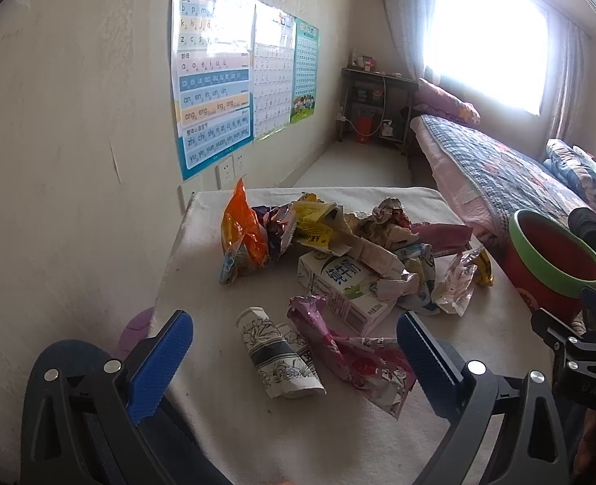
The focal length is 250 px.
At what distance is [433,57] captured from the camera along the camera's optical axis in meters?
1.748

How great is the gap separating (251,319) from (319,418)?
0.109 meters

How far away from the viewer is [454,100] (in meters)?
1.587

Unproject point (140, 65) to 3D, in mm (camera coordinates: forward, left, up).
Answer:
(360, 332, 377)

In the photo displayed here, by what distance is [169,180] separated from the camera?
1.923ft

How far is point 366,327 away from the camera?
0.237 m

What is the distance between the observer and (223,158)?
0.784m

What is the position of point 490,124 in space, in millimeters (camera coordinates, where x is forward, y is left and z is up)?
(1828, -1985, 1214)

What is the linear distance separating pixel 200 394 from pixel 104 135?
0.486 meters

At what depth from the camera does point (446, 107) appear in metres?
1.626

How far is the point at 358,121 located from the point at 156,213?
2.155m

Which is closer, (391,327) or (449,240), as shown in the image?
(391,327)

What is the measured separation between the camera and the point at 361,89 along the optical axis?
213.5cm

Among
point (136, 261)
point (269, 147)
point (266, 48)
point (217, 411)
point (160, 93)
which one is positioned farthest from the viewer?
point (269, 147)

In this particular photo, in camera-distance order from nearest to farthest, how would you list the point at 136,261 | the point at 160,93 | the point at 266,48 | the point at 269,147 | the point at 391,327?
the point at 391,327 → the point at 160,93 → the point at 136,261 → the point at 266,48 → the point at 269,147

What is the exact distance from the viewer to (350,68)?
201.7cm

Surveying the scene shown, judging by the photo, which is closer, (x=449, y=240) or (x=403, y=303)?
(x=403, y=303)

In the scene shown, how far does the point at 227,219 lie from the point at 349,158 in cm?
179.7

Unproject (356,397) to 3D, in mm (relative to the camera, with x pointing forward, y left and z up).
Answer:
(198, -54, -143)

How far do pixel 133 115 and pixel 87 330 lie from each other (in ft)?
1.611

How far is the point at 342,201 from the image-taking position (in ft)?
1.530

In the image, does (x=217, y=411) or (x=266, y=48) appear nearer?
(x=217, y=411)

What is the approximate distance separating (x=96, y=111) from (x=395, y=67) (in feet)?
8.527
